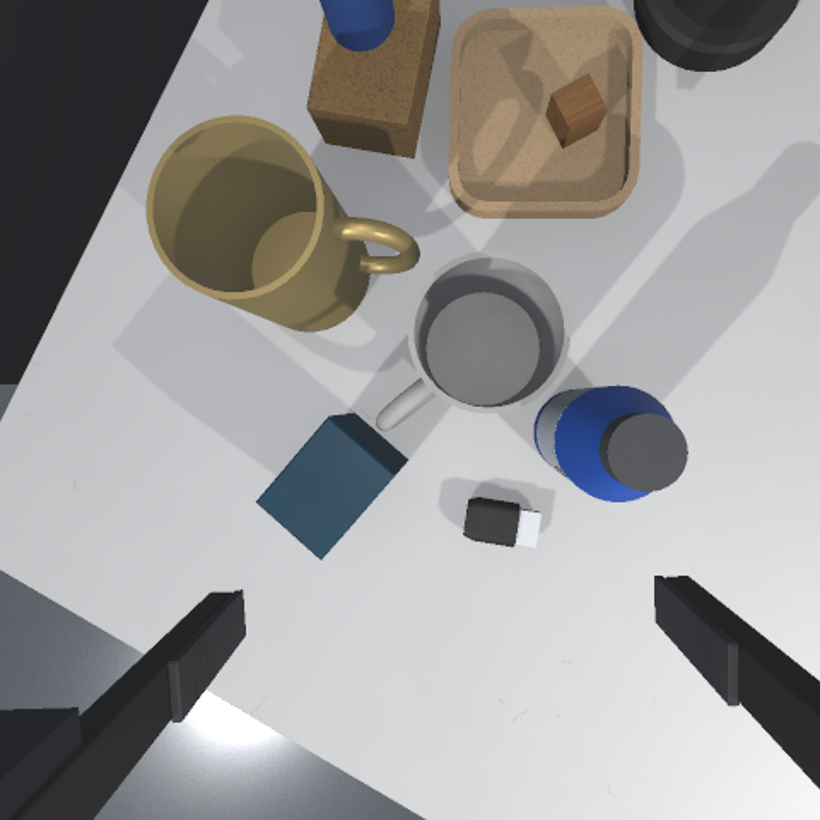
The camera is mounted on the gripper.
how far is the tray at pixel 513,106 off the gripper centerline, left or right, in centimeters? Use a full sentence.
The left/right displacement of the tray at pixel 513,106 relative to the tool tip is 4.3 cm right.
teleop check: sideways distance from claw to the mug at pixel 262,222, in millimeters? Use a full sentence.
Seen from the wrist camera, the mug at pixel 262,222 is offset from the fingertips by 111 mm left.
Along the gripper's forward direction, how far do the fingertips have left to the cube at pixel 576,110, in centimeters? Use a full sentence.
For the fingertips to be even with the cube at pixel 576,110, the arm must advance 17.4 cm.
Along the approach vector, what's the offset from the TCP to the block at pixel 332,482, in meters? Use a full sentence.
Along the tool axis, the block at pixel 332,482 sits beyond the tool tip by 0.130 m.
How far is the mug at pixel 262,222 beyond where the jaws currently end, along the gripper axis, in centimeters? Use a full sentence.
The gripper's remaining advance to be level with the mug at pixel 262,222 is 19.3 cm.
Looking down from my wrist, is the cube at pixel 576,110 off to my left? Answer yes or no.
no
